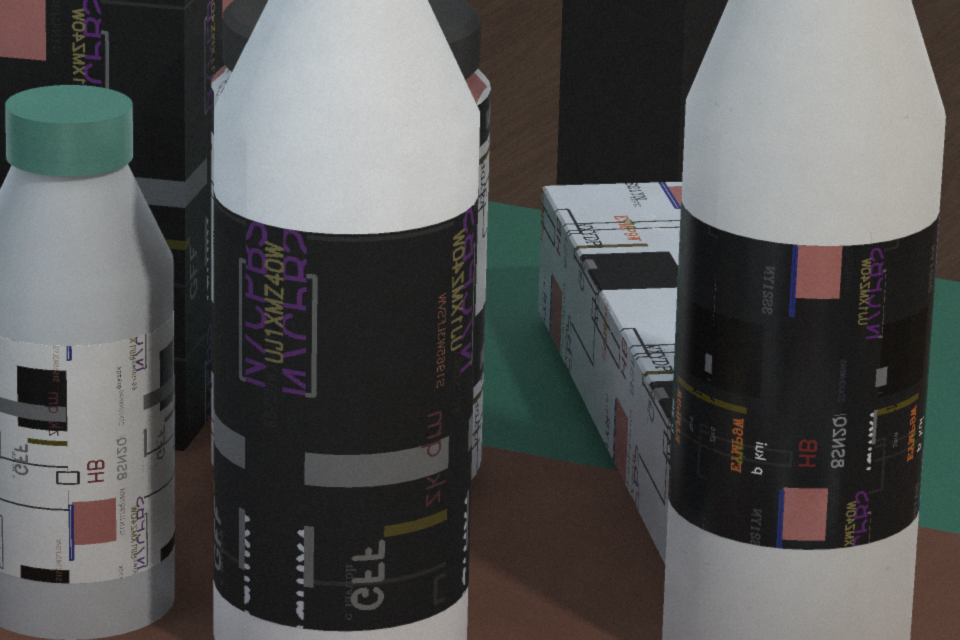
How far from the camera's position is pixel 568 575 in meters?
1.014

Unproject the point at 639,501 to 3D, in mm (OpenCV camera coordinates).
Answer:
(42, 47, 1049)

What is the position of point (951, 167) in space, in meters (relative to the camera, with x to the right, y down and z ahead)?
(0.438, -0.142, 3.726)

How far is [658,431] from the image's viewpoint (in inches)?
40.21

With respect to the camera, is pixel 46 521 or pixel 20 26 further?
pixel 20 26

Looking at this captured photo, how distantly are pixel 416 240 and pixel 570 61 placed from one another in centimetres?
169.7

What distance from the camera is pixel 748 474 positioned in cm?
93.0

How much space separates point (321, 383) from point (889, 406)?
0.131m

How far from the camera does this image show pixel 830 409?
3.022 feet

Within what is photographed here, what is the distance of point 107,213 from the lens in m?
0.944

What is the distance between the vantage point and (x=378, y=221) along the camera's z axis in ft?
2.983

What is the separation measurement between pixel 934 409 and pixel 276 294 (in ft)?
0.908

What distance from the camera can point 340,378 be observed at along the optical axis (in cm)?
92.2

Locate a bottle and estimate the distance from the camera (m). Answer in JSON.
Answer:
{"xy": [83, 374], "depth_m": 0.947}

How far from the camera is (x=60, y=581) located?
966mm

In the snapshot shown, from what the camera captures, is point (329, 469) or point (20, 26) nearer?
point (329, 469)

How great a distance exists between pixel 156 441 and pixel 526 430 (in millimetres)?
169
